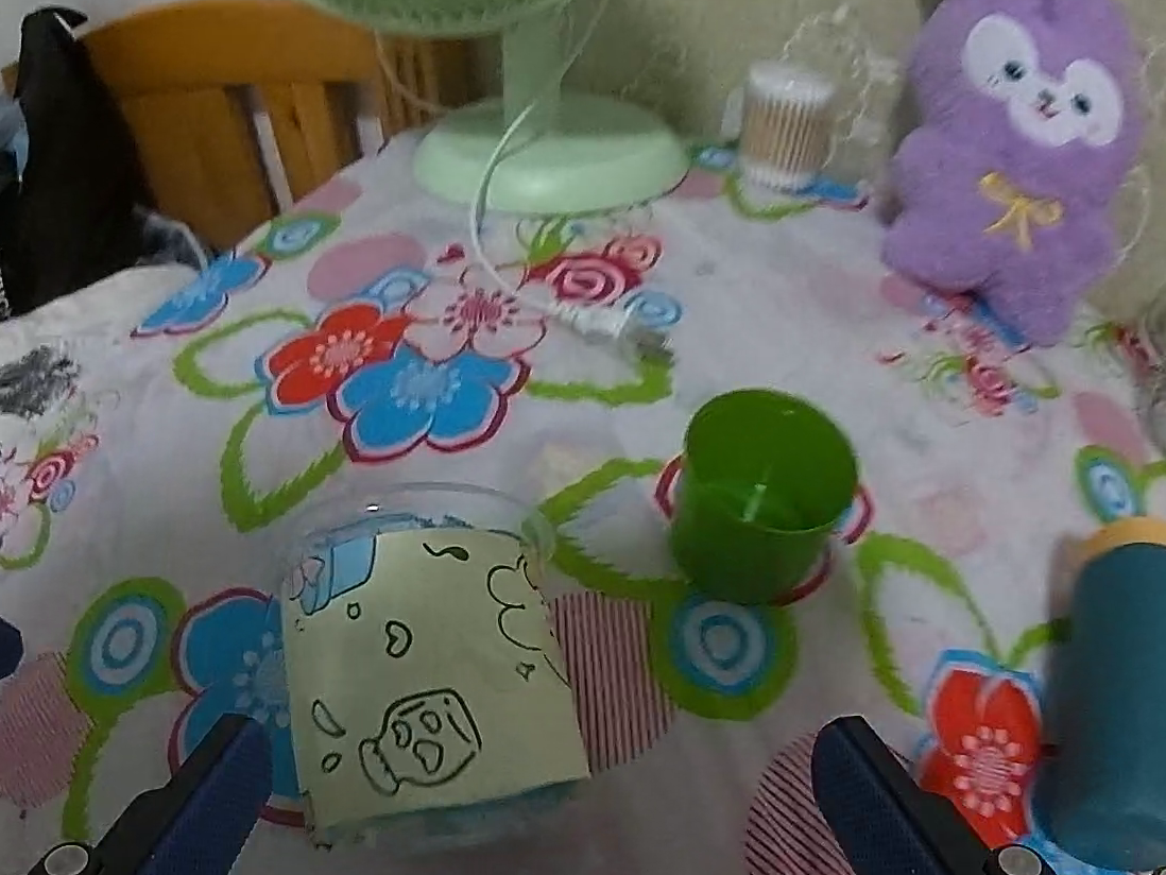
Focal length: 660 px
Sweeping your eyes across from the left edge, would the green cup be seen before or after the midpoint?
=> after
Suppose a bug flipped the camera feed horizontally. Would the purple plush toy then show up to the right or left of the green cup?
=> left
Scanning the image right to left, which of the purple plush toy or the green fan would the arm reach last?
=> the green fan
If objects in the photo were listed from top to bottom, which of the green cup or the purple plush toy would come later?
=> the green cup
